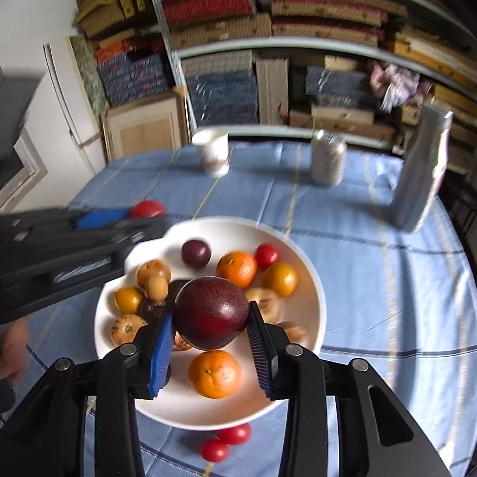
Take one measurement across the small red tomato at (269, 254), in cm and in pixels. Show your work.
Physical size ≈ 2.7 cm
Edges: (255, 259), (278, 252)
Size in the image = √((278 - 255)² + (259 - 252)²) = 24 px
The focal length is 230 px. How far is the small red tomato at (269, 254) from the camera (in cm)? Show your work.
Distance = focal length × physical size / size in the image = 230 × 2.7 / 24 = 25.9 cm
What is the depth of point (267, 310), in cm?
20.3
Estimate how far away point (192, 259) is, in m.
0.274
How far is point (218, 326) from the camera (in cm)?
10.1
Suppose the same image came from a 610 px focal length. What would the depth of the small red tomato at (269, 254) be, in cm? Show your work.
Distance = focal length × physical size / size in the image = 610 × 2.7 / 24 = 68.6 cm
